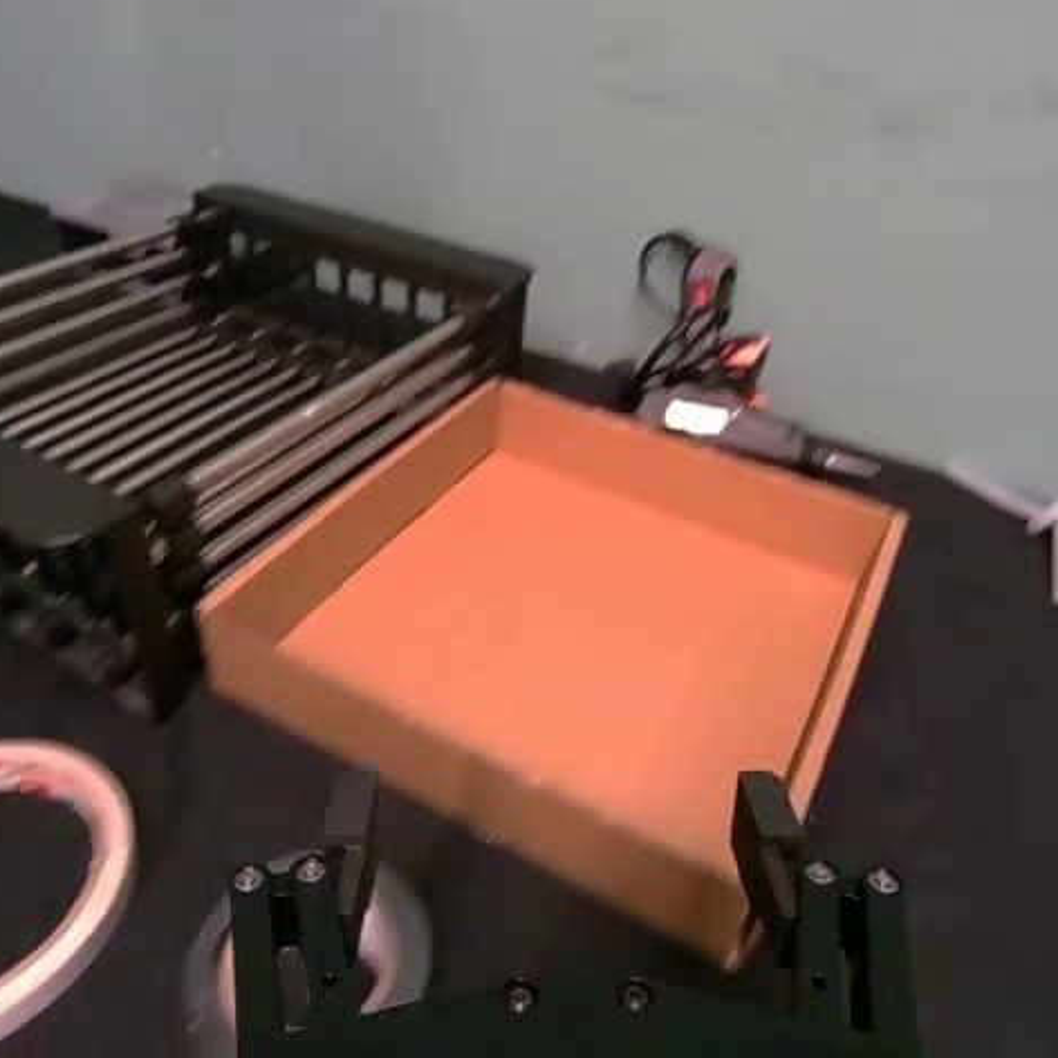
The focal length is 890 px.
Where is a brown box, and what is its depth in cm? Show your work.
Location: (568, 633)
Edges: (335, 502), (828, 744)
Apparent size = sqrt((828 - 335)^2 + (744 - 502)^2) = 549 px
True size: about 20.0 cm
Depth = focal length * true size / apparent size = 890 * 20.0 / 549 = 32.4 cm
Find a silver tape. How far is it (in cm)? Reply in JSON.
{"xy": [397, 942], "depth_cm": 23.9}
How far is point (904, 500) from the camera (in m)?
0.446
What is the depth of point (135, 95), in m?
0.625
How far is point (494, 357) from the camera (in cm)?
43.4
